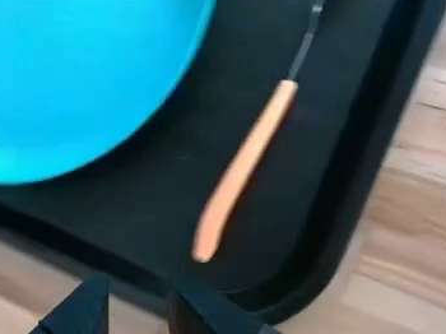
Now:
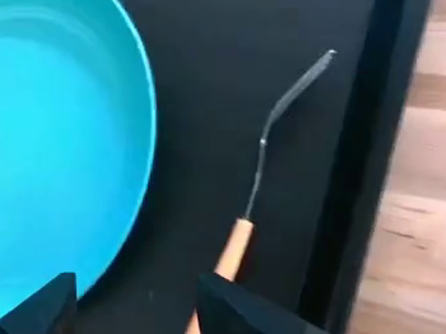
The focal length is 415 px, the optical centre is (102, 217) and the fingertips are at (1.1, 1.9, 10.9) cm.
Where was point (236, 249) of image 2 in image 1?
[276, 110]
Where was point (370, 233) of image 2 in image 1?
[403, 108]
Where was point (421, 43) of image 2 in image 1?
out of view
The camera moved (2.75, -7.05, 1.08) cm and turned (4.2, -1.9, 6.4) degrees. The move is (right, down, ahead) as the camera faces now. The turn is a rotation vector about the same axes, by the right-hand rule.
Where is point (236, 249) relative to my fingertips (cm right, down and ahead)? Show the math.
In image 1: (276, 110)
Lens distortion: small
Corrected for the turn = (276, 110) rotated by (-4.2, 1.9, -6.4) degrees = (278, 121)
Shift in y = 121 - 249 = -128 px
Pixels from centre = 121 - 217 = -96 px
Depth = (focal length * move down - pixels from centre * move ahead) / shift = (415 * (-7.05) - (-96) * 1.08) / (-128) = (-2925.75 - (-103.68)) / (-128) = -2822.07 / (-128) = 22.0 cm
Right of the camera = (x - centre x) * depth / focal length = (236 - 102) * 22.0 / 415 = 7.1 cm
Down from the camera = (y - centre y) * depth / focal length = (249 - 217) * 22.0 / 415 = 1.7 cm
Offset = (right, down, depth) - fingertips = (7.1, 1.7, 22.0) - (1.1, 1.9, 10.9) = (6.0, -0.2, 11.1) cm
Between the fingers? no
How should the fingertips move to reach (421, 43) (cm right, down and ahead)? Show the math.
In image 1: out of view, so can't triangulate
Depth: about 19.0 cm
Right of the camera: about 14.8 cm
Down from the camera: about -8.0 cm
Offset = (right, down, depth) - fingertips = (14.8, -8.0, 19.0) - (1.1, 1.9, 10.9) = (13.7, -9.9, 8.1) cm
Between the fingers? no
